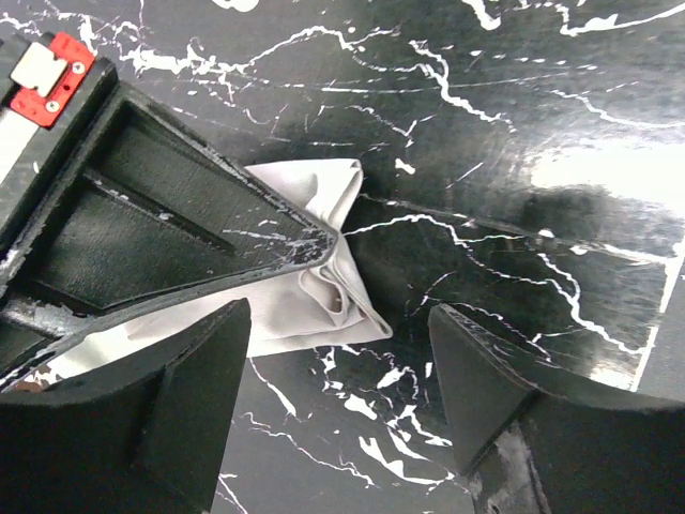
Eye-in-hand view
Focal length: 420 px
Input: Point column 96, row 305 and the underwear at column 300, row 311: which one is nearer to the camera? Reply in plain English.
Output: Checking point column 96, row 305 against the underwear at column 300, row 311, the one with less depth is point column 96, row 305.
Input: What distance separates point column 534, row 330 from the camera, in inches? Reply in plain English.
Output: The camera is separated from point column 534, row 330 by 5.6 inches.
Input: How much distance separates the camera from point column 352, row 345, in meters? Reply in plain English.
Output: The depth of point column 352, row 345 is 0.173 meters.
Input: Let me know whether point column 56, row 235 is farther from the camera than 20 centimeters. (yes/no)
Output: no
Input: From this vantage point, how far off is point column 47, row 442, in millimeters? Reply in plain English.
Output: The range from the camera to point column 47, row 442 is 49 millimeters.
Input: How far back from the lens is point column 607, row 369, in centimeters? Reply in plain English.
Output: From the lens, point column 607, row 369 is about 13.3 centimeters away.
